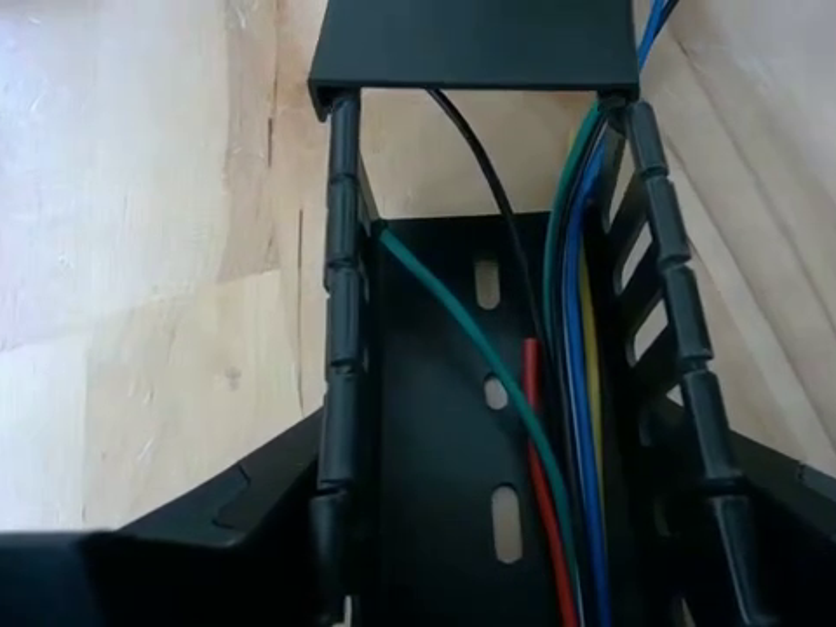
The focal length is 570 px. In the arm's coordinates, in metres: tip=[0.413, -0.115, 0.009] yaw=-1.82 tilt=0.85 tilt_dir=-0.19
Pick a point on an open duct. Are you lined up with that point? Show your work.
Open duct: at (427, 505)
Spot straight below the gripper: (501, 417)
Error right in the picture ≈ -0.014 m
Error up in the picture ≈ -0.016 m
Picture right, in the arm's axes = (cos(yaw), sin(yaw)) = (cos(-1.82), sin(-1.82)) = (-0.247, -0.969)
Picture up, in the arm's axes = (-sin(yaw), cos(yaw)) = (0.969, -0.247)
Move = error right × picture right + error up × picture up = -0.014 × (-0.247, -0.969) + (-0.016) × (0.969, -0.247) = (-0.012, 0.018) m
Goal = tip + move = (0.413, -0.115) + (-0.012, 0.018) = (0.401, -0.097) m
Length of the move = √((-0.012)² + 0.018²) = 0.022 m
Lined up (within 0.02 m)? 0.022 ≥ 0.02, so no
